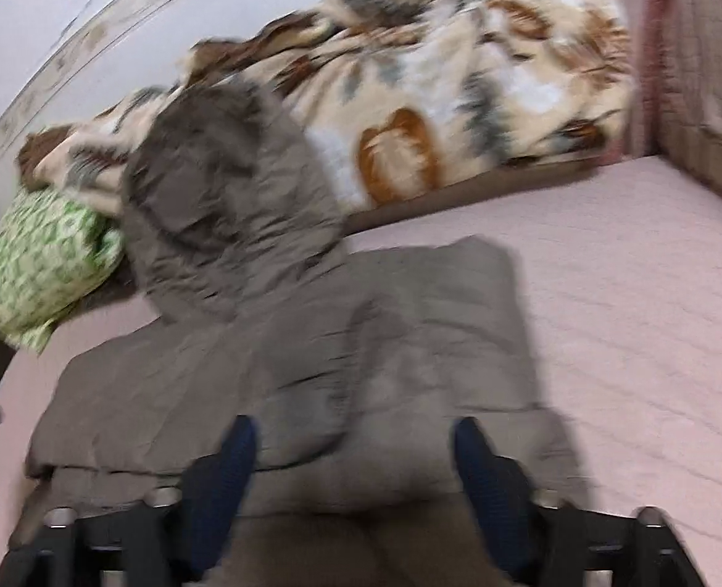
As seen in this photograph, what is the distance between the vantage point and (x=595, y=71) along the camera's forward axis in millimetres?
357

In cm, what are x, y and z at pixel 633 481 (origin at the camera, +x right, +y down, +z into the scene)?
(16.1, 10.6, 15.9)

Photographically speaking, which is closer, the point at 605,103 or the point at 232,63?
the point at 605,103

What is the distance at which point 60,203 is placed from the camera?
465 mm

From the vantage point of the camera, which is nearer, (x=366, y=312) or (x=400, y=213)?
(x=366, y=312)

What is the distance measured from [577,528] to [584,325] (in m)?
0.24

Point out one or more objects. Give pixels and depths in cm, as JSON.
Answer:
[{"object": "coat", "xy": [298, 365], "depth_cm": 22.6}]

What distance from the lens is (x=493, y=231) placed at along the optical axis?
0.40 meters

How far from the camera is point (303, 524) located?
0.604 ft

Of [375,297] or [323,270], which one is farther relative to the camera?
[323,270]

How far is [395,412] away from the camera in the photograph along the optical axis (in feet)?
0.66

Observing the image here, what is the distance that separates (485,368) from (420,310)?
0.06 meters

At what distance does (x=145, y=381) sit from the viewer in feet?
0.83

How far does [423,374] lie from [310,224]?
221 millimetres

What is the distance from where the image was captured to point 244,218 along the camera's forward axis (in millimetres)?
433

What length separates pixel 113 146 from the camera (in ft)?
1.64

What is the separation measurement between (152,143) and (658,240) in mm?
564

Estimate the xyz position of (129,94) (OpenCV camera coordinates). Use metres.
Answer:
(-0.452, -0.406, 0.574)
